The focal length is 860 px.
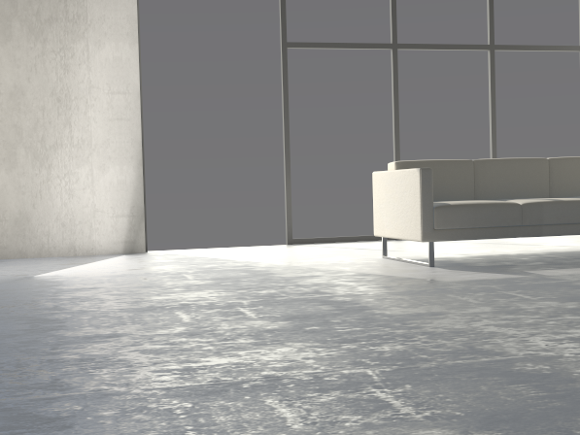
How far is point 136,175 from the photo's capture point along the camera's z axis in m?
7.01

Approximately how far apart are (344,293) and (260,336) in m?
1.15

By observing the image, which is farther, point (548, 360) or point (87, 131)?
point (87, 131)

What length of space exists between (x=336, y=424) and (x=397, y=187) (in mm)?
3764

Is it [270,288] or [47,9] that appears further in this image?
[47,9]

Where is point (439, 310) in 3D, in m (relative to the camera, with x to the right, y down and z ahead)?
(0.58, 0.36, 3.37)

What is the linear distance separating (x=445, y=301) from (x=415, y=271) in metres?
1.31

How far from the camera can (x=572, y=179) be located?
6.04m

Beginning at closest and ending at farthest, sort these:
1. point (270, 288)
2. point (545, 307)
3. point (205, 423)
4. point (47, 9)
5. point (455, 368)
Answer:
point (205, 423), point (455, 368), point (545, 307), point (270, 288), point (47, 9)

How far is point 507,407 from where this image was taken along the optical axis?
188 cm

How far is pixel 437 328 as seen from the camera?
9.63ft

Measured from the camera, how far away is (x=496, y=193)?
589 cm

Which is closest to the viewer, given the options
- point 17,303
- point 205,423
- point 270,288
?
point 205,423

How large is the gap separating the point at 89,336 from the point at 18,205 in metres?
4.12

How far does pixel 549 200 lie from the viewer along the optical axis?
535cm

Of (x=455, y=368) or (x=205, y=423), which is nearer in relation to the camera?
(x=205, y=423)

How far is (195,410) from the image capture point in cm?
192

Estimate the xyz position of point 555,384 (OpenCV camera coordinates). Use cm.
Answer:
(63, 40, 208)

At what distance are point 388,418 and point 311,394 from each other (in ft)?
0.89

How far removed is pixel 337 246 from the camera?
723cm

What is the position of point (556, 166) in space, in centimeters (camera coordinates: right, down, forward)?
(184, -35, 601)

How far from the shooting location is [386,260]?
5.68 metres

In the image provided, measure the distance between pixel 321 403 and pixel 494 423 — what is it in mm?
396
